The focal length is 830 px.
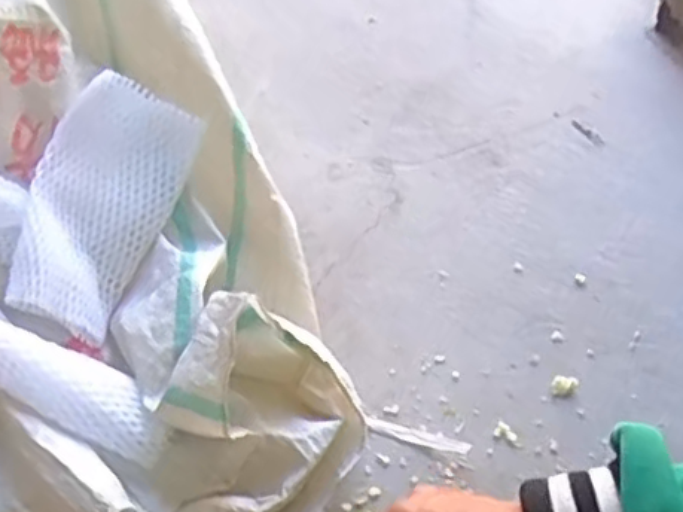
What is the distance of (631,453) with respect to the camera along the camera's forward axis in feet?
1.266

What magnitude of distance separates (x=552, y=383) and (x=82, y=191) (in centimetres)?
59.6

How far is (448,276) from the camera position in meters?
1.088

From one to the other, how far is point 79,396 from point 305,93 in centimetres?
66.0

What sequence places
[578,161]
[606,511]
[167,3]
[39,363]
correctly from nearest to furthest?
[606,511] < [39,363] < [167,3] < [578,161]

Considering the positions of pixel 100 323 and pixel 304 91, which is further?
pixel 304 91

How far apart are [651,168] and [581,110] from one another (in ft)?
0.480

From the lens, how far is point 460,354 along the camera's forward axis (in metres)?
1.014

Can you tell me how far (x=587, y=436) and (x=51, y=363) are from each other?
0.593 meters

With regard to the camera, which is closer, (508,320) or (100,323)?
(100,323)

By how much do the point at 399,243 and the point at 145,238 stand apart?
1.109 ft

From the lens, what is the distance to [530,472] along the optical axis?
92.7 centimetres

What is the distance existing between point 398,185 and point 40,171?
0.482 meters

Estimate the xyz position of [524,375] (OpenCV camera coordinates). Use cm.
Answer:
(22.0, 14.4, 100.5)

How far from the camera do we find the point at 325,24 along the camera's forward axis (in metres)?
1.416

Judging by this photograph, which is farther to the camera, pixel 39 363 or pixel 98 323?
pixel 98 323

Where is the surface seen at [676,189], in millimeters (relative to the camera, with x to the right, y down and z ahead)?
(491, -97, 1230)

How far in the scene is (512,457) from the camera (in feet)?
3.060

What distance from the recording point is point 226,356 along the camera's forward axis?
776 mm

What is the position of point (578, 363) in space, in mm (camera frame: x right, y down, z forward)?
(289, 132, 1023)

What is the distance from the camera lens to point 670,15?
1.416m

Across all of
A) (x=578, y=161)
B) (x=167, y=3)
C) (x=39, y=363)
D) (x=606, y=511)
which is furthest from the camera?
(x=578, y=161)

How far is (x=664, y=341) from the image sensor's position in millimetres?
1050
